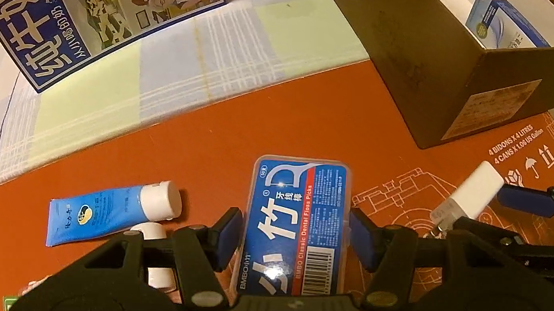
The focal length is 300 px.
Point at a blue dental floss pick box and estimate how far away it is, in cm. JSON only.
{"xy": [298, 226], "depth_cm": 13.7}
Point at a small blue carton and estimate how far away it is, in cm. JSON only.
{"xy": [504, 20], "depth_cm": 27.9}
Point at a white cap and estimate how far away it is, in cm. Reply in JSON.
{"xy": [161, 201], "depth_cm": 18.8}
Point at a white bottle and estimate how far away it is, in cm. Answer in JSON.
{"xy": [161, 278], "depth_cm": 16.3}
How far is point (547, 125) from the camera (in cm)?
26.7
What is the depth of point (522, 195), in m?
0.172
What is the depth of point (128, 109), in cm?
26.0
